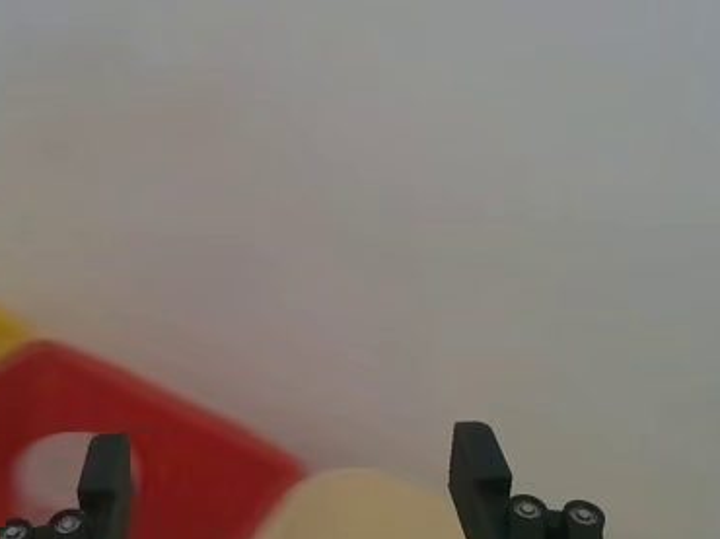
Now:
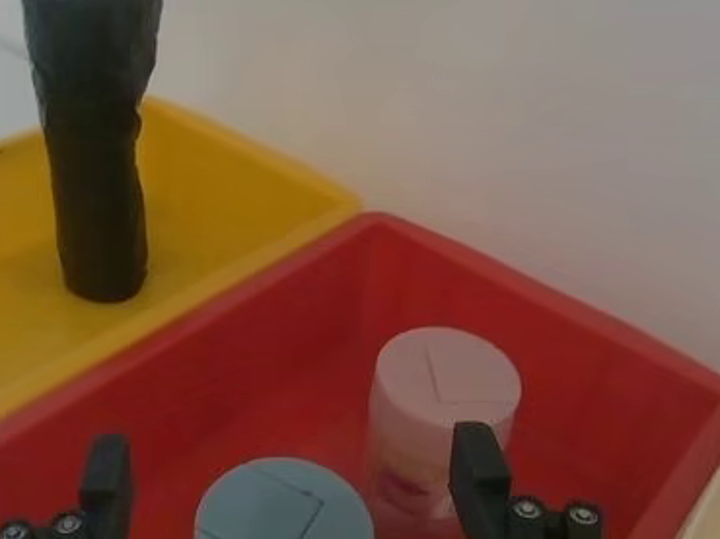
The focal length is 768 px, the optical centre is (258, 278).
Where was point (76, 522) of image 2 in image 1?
on the gripper
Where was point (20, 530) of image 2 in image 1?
on the gripper
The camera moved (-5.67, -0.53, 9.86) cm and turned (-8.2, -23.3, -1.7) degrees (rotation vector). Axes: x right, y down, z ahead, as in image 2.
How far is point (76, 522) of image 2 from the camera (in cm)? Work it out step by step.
Same point in image 1: it moves with the camera, so can't triangulate
Depth by eye ~ 14.7 cm
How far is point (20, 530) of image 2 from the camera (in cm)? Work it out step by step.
Same point in image 1: it moves with the camera, so can't triangulate
Depth by eye ~ 14.7 cm
